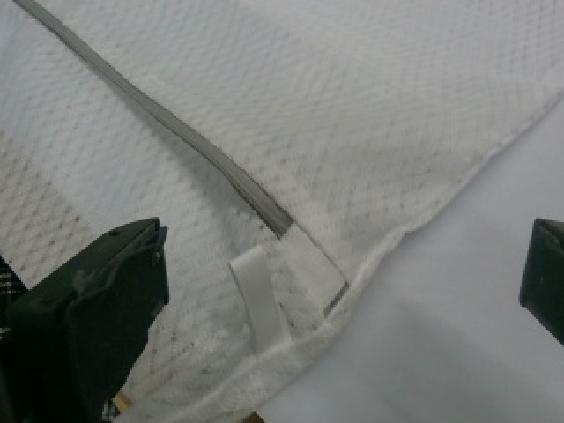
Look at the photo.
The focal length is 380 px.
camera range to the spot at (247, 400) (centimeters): 12.4
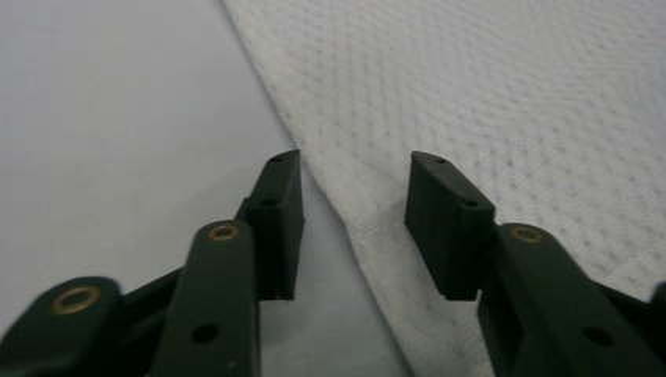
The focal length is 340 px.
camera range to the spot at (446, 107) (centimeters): 13.3
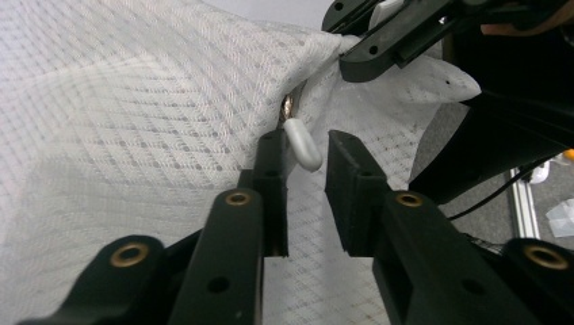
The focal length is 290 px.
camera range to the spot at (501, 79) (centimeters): 20.9
